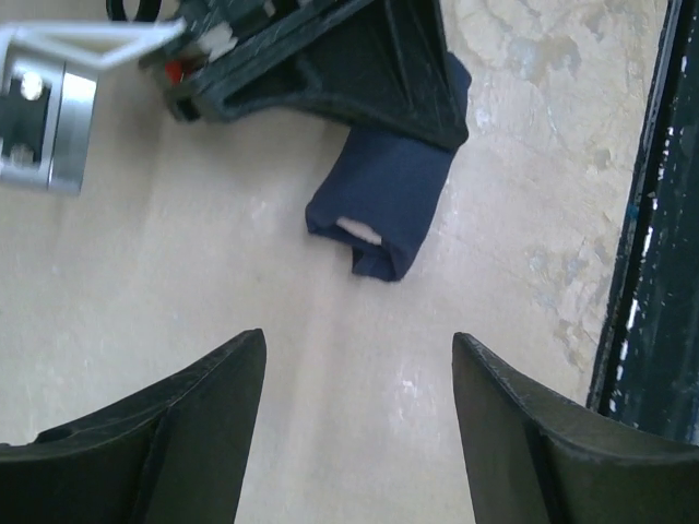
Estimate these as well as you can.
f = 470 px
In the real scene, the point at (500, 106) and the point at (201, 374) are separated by 23 centimeters, point to point.
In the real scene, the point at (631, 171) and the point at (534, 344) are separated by 12 centimeters, point to point.
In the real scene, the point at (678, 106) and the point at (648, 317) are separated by 13 centimeters, point to point.
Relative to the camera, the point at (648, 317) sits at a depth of 28 centimeters.
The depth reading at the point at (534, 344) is 27 centimeters.
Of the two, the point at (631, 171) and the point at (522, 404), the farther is the point at (631, 171).
